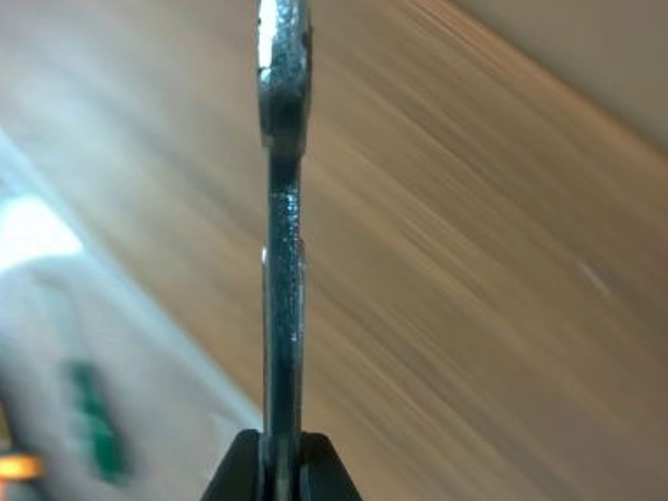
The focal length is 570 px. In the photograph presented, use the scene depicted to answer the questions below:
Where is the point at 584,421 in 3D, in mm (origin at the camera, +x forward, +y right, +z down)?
(362, 153, 105)

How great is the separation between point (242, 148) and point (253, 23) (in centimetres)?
9.8

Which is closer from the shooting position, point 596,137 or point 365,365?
point 365,365

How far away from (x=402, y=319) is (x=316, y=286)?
0.058 metres

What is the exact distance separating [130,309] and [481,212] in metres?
0.238

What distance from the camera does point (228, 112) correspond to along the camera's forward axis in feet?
1.279

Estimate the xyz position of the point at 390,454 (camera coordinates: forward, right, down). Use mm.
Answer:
(346, 33, 123)

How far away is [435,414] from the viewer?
1.163 feet

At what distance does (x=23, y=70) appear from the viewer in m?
0.383

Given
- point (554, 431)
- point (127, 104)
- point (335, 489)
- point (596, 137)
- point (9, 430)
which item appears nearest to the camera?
point (335, 489)

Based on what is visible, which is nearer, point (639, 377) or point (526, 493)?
point (526, 493)

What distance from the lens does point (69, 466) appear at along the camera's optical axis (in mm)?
325

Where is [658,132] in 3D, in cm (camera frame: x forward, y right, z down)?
(40.8, 22.1, -8.1)

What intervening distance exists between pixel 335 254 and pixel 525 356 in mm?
135

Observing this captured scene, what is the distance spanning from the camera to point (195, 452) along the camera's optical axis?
0.334m

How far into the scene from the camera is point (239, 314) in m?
0.357

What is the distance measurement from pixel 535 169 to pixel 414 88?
10.0cm

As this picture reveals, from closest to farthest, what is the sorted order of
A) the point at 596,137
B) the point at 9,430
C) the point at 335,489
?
1. the point at 335,489
2. the point at 9,430
3. the point at 596,137

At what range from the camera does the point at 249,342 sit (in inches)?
13.92

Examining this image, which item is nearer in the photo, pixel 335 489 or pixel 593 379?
pixel 335 489

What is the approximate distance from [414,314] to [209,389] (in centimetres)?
13.7

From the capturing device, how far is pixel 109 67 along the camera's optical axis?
39.0 cm

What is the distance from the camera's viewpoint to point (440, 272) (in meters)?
0.377
